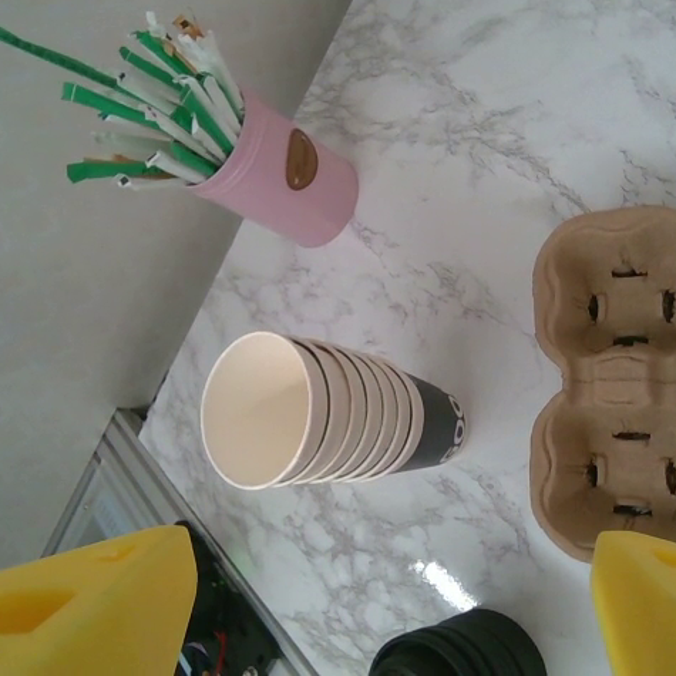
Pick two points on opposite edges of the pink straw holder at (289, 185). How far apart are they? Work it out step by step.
True size: about 9.3 cm
Edges: (259, 221), (307, 135)
Size in the image = sqrt((307 - 259)^2 + (221 - 135)^2) = 98 px
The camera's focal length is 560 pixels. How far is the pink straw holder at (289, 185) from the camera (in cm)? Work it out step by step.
Distance = focal length * true size / size in the image = 560 * 9.3 / 98 = 53.1 cm
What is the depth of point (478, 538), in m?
0.441
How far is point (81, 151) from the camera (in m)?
0.584
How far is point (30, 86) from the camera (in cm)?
52.9
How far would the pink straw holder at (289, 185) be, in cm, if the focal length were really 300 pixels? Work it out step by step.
Distance = focal length * true size / size in the image = 300 * 9.3 / 98 = 28.5 cm
